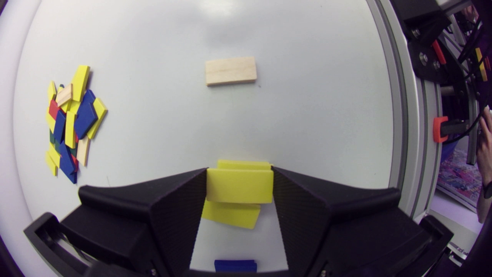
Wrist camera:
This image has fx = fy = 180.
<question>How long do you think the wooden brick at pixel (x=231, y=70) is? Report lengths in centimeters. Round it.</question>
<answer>4 cm.</answer>
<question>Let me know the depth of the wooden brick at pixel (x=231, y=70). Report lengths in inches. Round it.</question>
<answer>5 in.</answer>
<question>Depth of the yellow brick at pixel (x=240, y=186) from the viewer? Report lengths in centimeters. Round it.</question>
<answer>13 cm.</answer>
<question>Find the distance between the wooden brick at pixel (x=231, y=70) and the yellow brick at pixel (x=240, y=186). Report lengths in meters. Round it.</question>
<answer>0.09 m.</answer>
